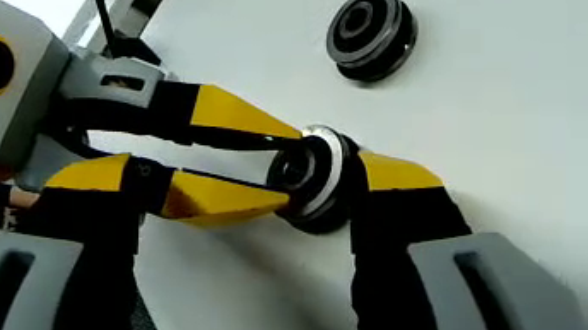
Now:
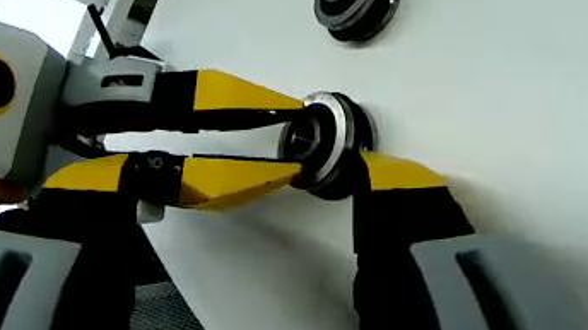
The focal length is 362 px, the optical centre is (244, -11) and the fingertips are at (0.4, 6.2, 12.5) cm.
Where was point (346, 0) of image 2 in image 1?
[361, 39]
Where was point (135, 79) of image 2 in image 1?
[136, 83]
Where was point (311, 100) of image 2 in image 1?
[310, 131]
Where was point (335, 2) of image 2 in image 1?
[349, 39]
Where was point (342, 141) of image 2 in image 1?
[336, 179]
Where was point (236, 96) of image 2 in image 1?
[235, 117]
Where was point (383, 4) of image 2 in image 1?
[398, 48]
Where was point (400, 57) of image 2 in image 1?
[408, 101]
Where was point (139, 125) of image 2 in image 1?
[132, 128]
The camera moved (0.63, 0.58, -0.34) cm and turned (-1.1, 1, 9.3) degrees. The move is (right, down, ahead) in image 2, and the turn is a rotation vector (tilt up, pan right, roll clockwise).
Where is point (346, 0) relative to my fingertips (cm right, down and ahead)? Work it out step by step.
In image 1: (361, 39)
Lens distortion: too large to triangulate
Depth ≈ 15.6 cm
Right of the camera = (x − centre x) × depth / focal length = (346 − 244) × 15.6 / 362 = 4.4 cm
Down from the camera = (y − centre y) × depth / focal length = (0 − (-11)) × 15.6 / 362 = 0.5 cm
Offset = (right, down, depth) − fingertips = (4.4, 0.5, 15.6) − (0.4, 6.2, 12.5) = (4.0, -5.7, 3.1) cm
Is that point where the fingertips would close? no
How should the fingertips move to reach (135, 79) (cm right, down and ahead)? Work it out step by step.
In image 1: (136, 83)
Lens distortion: small
Without the rotation = (136, 83) rotated by (1.1, -1, -9.3) degrees = (146, 93)
Shift in y = 93 − 79 = 14 px
Pixels from centre = 93 − (-11) = 104 px
Depth = (focal length × move down − pixels from centre × move ahead) / shift = (362 × 0.58 − 104 × (-0.34)) / 14 = (209.96 − (-35.36)) / 14 = 245.32 / 14 = 17.5 cm
Right of the camera ≈ -5.5 cm
Down from the camera ≈ 4.6 cm
Offset = (right, down, depth) − fingertips = (-5.5, 4.6, 17.5) − (0.4, 6.2, 12.5) = (-5.9, -1.6, 5.0) cm
Is that point where the fingertips would close? no
